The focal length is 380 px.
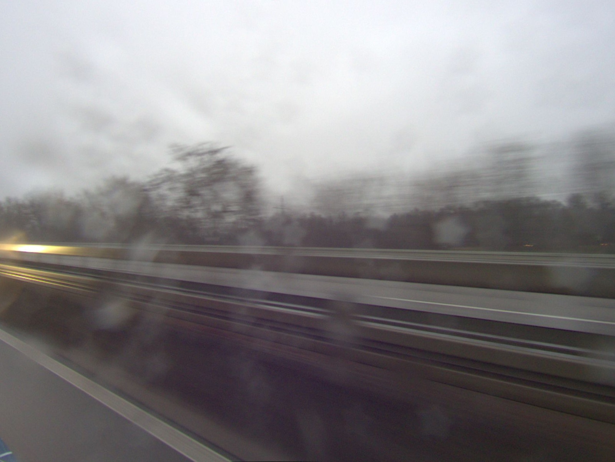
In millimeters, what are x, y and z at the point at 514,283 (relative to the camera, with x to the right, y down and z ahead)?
(1338, 331, 2614)

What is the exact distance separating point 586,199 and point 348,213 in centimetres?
1126

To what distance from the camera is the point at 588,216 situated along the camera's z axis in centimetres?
1858

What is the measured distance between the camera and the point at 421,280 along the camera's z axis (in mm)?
2990

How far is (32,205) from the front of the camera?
53.1 metres

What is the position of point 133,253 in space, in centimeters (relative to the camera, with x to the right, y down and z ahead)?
(-1789, 222, 3806)

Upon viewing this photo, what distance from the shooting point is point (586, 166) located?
18.3 m

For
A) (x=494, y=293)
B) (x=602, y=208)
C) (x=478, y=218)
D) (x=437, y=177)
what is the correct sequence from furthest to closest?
(x=437, y=177)
(x=478, y=218)
(x=602, y=208)
(x=494, y=293)

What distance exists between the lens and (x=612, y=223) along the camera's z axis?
53.8 ft

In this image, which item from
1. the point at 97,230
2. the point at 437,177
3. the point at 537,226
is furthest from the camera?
the point at 97,230

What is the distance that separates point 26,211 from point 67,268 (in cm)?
5918

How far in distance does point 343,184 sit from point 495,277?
67.4 feet

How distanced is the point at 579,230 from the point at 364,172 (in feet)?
34.7

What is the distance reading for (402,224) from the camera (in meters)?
21.5

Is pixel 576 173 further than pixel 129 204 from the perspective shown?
No

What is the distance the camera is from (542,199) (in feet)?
58.9

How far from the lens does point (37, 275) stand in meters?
7.70

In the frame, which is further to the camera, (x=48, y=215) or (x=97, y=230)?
(x=48, y=215)

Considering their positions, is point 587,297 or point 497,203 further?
point 497,203

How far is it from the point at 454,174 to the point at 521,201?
167 inches

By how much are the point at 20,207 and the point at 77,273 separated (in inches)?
2335

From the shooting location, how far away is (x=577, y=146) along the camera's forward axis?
60.2 feet

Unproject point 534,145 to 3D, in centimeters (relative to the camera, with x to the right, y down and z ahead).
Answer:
(1016, -372, 1812)
